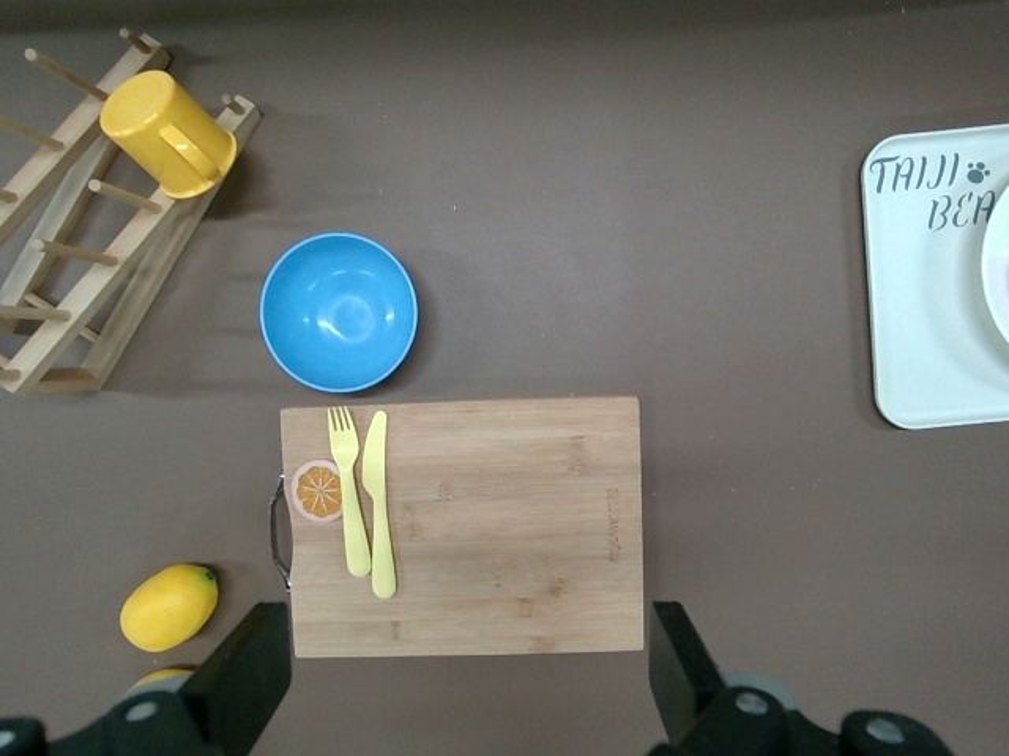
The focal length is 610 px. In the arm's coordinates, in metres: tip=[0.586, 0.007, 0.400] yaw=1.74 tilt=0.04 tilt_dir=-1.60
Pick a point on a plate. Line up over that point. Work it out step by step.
Plate: pixel (338, 306)
Where the gripper would land: (514, 418)
Error right in the image: about -0.157 m
Error up in the image: about 0.105 m
Image right, in the arm's axes = (cos(yaw), sin(yaw)) = (cos(1.74), sin(1.74)) = (-0.168, 0.986)
Image up, in the arm's axes = (-sin(yaw), cos(yaw)) = (-0.986, -0.168)
Move = error right * image right + error up * image up = -0.157 * (-0.168, 0.986) + 0.105 * (-0.986, -0.168) = (-0.077, -0.172) m
Target = tip + move = (0.586, 0.007) + (-0.077, -0.172) = (0.509, -0.165) m
Distance to move = sqrt((-0.077)^2 + (-0.172)^2) = 0.188 m
Lined up already (within 0.02 m)? 0.188 >= 0.02, so no
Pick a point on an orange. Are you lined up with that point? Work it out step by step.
Orange: pixel (317, 495)
Where the gripper would land: (514, 418)
Error right in the image: about -0.182 m
Error up in the image: about -0.067 m
Image right, in the arm's axes = (cos(yaw), sin(yaw)) = (cos(1.74), sin(1.74)) = (-0.168, 0.986)
Image up, in the arm's axes = (-sin(yaw), cos(yaw)) = (-0.986, -0.168)
Move = error right * image right + error up * image up = -0.182 * (-0.168, 0.986) + (-0.067) * (-0.986, -0.168) = (0.097, -0.168) m
Target = tip + move = (0.586, 0.007) + (0.097, -0.168) = (0.683, -0.161) m
Distance to move = sqrt(0.097^2 + (-0.168)^2) = 0.194 m
Lined up (within 0.02 m)? 0.194 >= 0.02, so no
